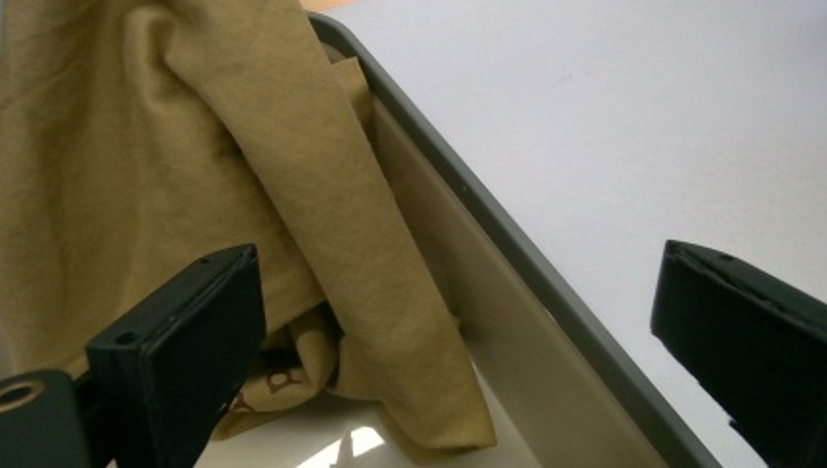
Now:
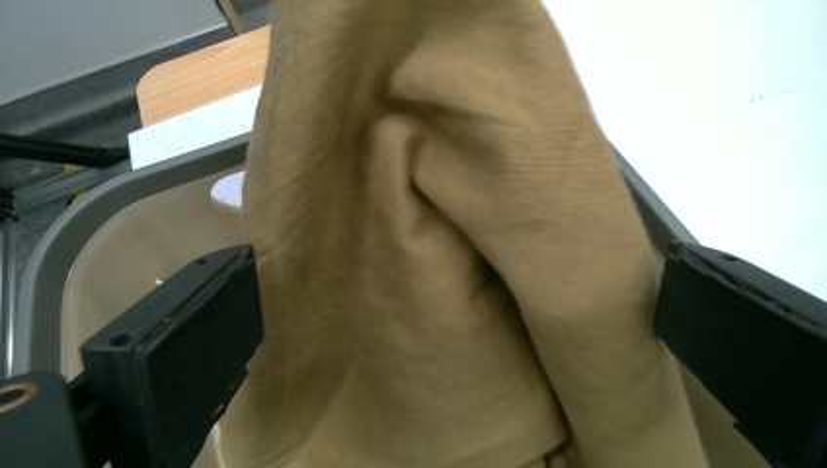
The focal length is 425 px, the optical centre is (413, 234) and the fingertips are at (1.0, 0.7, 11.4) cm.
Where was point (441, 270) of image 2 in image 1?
[183, 128]
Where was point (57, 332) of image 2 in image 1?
out of view
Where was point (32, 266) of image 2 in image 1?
out of view
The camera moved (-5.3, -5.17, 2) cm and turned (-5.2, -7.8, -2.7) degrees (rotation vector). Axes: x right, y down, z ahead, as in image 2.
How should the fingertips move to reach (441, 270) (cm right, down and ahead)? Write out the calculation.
Match in image 1: (183, 128)
Lens distortion: small
Without the rotation = (183, 128) rotated by (5.2, 7.8, 2.7) degrees = (254, 85)
Shift in x = 254 - 441 = -187 px
Pixels from centre = 254 - 413 = -159 px
Depth = (focal length * move right - pixels from centre * move ahead) / shift = (425 * (-5.3) - (-159) * 2) / (-187) = (-2252.5 - (-318)) / (-187) = -1934.5 / (-187) = 10.3 cm
Right of the camera = (x - centre x) * depth / focal length = (441 - 413) * 10.3 / 425 = 0.7 cm
Down from the camera = (y - centre y) * depth / focal length = (270 - 234) * 10.3 / 425 = 0.9 cm
From the fingertips = (right, down, depth) - fingertips = (0.7, 0.9, 10.3) - (1.0, 0.7, 11.4) = (-0.3, 0.2, -1.1) cm
Would closing now pinch that exact spot? yes
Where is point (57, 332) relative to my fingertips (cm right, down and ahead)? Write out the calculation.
Match in image 1: out of view, so can't triangulate
Depth by eye ~ 13.4 cm
Right of the camera ~ -11.4 cm
Down from the camera ~ 3.1 cm
From the fingertips = (right, down, depth) - fingertips = (-11.4, 3.1, 13.4) - (1.0, 0.7, 11.4) = (-12.4, 2.4, 2.0) cm
Would closing now pinch that exact spot? no
